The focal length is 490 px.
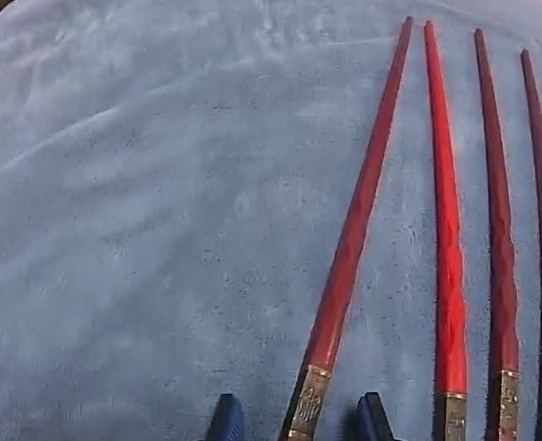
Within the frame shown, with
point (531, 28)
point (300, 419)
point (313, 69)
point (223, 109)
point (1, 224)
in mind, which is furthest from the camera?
point (531, 28)

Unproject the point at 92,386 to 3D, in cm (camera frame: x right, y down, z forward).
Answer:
(-4.8, 4.3, 12.0)

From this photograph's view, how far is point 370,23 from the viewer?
0.773 feet

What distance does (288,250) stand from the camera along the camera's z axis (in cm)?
14.9

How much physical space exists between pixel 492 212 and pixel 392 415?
0.086m

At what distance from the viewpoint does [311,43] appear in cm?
21.7

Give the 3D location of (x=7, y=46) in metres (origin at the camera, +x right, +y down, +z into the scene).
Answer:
(-0.128, -0.088, 0.205)

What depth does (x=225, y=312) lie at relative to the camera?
0.443 ft

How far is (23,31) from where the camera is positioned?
0.214m

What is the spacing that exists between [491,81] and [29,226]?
20.8cm

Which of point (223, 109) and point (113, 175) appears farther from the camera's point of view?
point (223, 109)

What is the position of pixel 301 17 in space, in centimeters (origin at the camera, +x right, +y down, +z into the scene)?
(1.4, -10.2, 23.2)

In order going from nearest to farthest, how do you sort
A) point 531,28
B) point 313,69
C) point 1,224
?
point 1,224 < point 313,69 < point 531,28

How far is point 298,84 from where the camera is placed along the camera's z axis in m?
0.197

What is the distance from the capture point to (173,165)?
0.165 metres

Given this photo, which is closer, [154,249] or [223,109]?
[154,249]

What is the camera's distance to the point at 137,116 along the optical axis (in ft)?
0.585

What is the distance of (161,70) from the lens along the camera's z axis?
196 mm

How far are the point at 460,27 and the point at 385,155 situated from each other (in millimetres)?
129

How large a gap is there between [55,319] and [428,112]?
162 mm

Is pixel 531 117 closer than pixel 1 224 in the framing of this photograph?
No

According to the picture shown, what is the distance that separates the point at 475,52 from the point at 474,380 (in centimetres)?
17.9

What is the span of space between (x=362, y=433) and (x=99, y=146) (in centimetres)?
12.9
